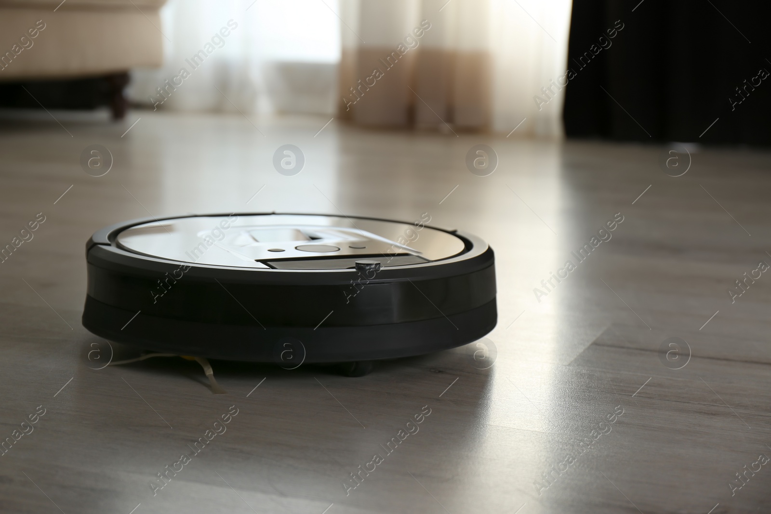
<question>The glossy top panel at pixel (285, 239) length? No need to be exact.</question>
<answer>31 cm</answer>
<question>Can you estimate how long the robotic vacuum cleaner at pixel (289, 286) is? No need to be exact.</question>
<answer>33 cm</answer>
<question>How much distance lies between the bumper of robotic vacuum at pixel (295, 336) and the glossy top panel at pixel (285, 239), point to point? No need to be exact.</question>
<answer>17 cm</answer>
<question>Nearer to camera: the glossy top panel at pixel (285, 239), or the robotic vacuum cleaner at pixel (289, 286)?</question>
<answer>the robotic vacuum cleaner</answer>
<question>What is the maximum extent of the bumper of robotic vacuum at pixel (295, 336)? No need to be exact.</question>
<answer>32 cm</answer>
